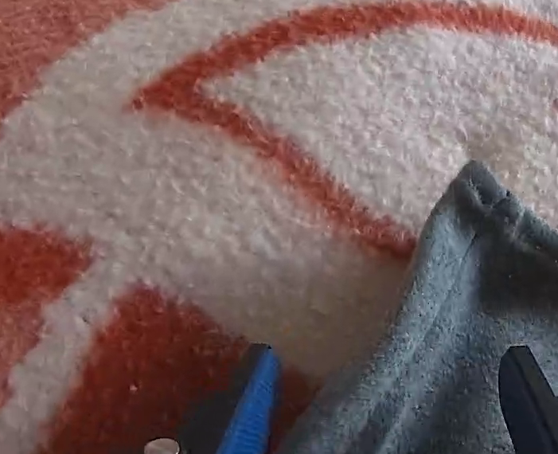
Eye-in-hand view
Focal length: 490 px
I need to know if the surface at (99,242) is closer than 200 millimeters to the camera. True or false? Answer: True
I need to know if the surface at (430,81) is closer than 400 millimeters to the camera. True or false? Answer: True
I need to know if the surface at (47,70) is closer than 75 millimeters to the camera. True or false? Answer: False
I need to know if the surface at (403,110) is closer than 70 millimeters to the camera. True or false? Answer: False
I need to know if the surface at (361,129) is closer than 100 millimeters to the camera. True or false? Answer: False
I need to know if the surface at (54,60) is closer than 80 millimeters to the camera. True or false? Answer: False
